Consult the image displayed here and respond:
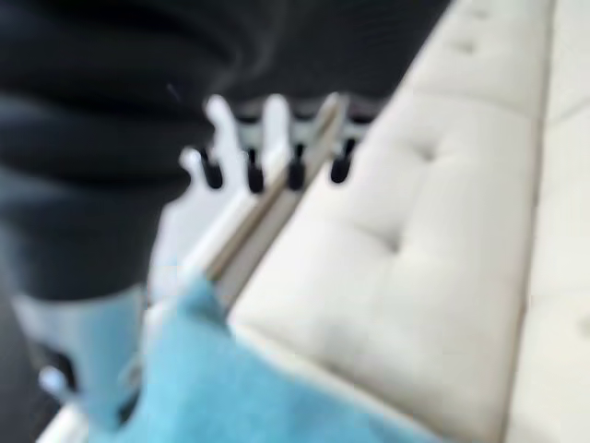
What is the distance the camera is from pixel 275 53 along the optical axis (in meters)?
0.066

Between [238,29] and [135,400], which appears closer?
[238,29]

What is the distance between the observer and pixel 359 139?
0.400ft

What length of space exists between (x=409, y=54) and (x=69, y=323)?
0.100 meters

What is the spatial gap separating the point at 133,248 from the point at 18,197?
0.019m

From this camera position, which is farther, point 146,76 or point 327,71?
point 327,71

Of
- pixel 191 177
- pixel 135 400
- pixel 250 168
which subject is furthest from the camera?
pixel 250 168

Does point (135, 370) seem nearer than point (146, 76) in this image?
No

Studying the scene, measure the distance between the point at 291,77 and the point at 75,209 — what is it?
0.061 m

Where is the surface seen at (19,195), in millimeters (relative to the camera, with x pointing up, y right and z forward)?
(6, -41, 46)

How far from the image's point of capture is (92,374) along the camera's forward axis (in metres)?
0.069

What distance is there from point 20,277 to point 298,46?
7.4 cm

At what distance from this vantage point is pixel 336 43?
0.068m

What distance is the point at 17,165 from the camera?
0.145 ft

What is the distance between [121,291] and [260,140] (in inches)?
4.02

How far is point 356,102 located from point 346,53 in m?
0.021

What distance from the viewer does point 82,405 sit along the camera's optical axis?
73mm

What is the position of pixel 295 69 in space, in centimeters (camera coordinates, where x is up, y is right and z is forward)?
(4.3, 0.4, 7.5)

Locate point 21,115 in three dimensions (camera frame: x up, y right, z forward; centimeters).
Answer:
(1.7, -3.6, 4.1)

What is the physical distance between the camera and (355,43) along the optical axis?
6.9cm

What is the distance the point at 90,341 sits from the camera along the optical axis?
0.064 metres

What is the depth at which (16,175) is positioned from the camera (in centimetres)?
4.5

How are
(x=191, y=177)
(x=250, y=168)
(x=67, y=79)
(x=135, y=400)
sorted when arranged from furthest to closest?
(x=250, y=168) > (x=135, y=400) > (x=191, y=177) > (x=67, y=79)
